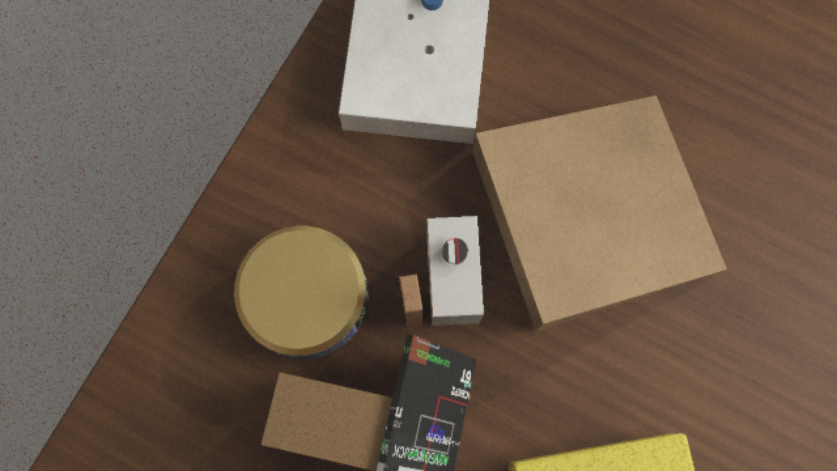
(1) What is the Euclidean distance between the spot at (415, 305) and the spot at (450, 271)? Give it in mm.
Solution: 43
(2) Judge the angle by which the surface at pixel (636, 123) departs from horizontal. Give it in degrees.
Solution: 16
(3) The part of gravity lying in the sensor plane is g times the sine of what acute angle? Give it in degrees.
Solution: 13
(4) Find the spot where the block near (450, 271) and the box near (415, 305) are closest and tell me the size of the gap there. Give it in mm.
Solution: 6
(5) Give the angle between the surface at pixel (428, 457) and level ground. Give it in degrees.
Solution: 56
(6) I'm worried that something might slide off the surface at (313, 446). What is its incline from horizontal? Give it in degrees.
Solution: 0
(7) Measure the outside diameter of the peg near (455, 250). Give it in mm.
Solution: 16
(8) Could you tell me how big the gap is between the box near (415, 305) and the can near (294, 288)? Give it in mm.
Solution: 23
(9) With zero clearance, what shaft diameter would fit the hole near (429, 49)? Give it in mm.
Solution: 7
